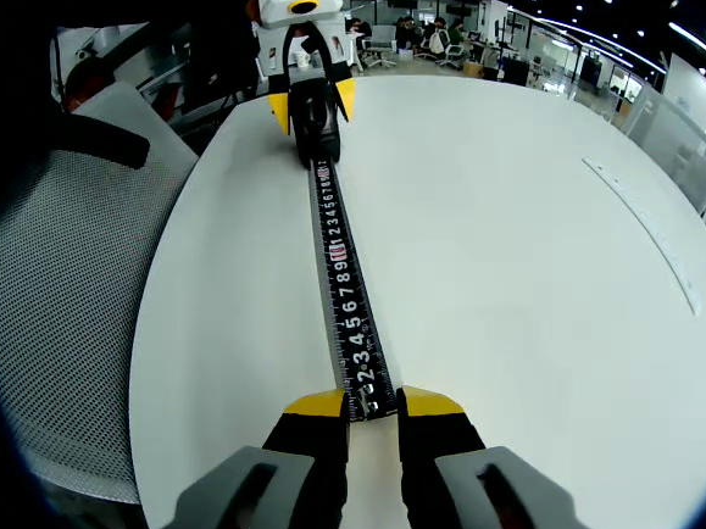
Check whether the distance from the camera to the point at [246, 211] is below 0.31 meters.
yep
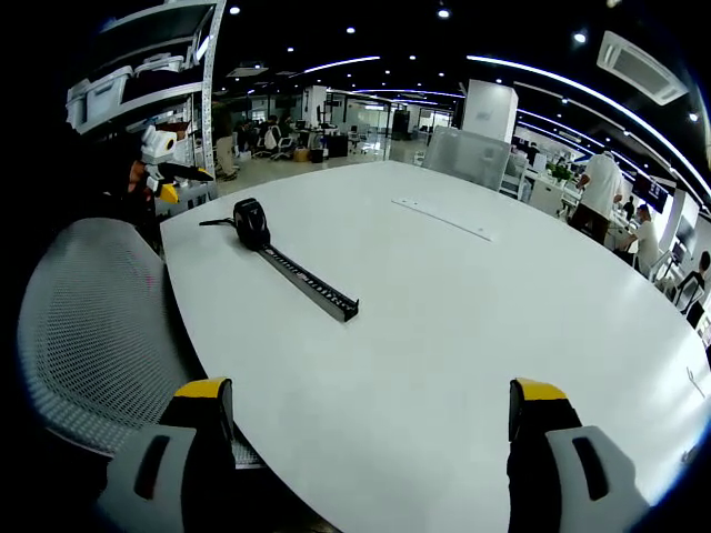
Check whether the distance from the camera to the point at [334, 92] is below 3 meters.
nope
